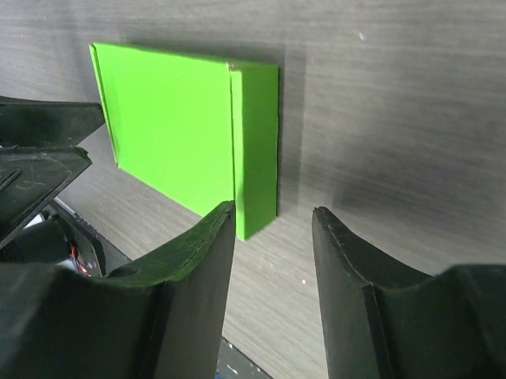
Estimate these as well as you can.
sideways offset the box at (192, 119) vs gripper
a) left 3.8 cm b) right 3.8 cm
-> a) left 3.8 cm
Looking down the gripper's axis, how far ahead of the tips is the box at (192, 119)?
a) 1.9 cm b) 3.8 cm
-> b) 3.8 cm
